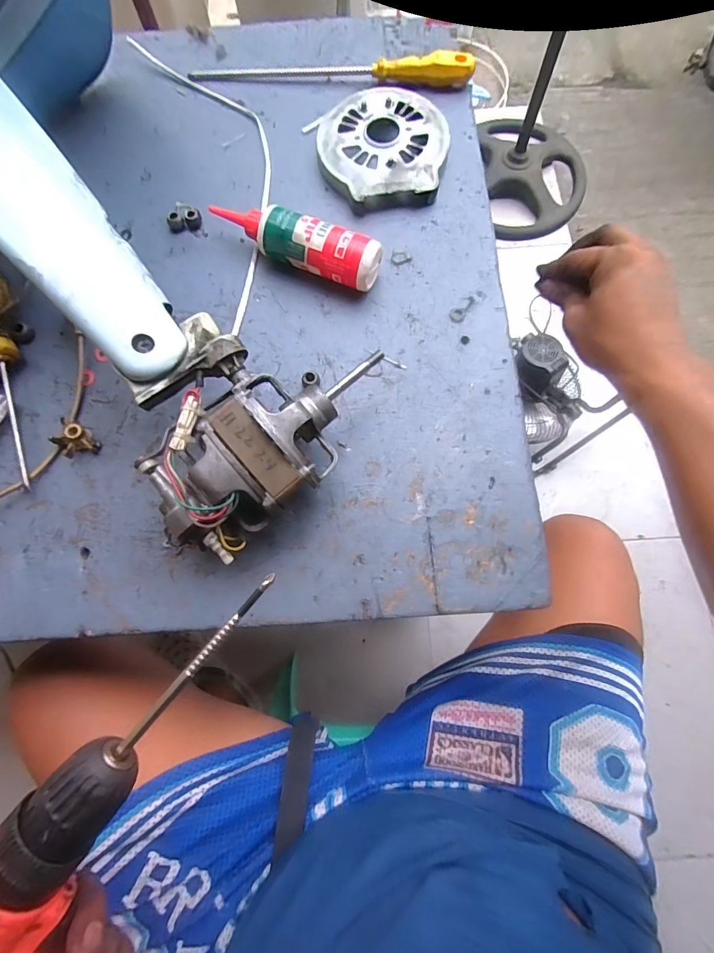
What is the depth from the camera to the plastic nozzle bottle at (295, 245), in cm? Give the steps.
Opposite edges: (209, 207), (378, 272)
True size parallel to the image plane ≈ 16.0 cm
Apparent size = √((378 - 209)² + (272 - 207)²) = 181 px
Focal length ≈ 440 px
Depth = focal length · true size / apparent size = 440 · 16.0 / 181 = 38.9 cm
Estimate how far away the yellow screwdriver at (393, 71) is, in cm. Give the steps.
Opposite edges: (190, 73), (474, 73)
True size parallel to the image plane ≈ 29.9 cm
Apparent size = 474 - 190 = 284 px
Depth = focal length · true size / apparent size = 440 · 29.9 / 284 = 46.3 cm
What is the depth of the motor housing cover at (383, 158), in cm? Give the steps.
Opposite edges: (315, 148), (449, 148)
True size parallel to the image plane ≈ 13.2 cm
Apparent size = 449 - 315 = 134 px
Depth = focal length · true size / apparent size = 440 · 13.2 / 134 = 43.3 cm
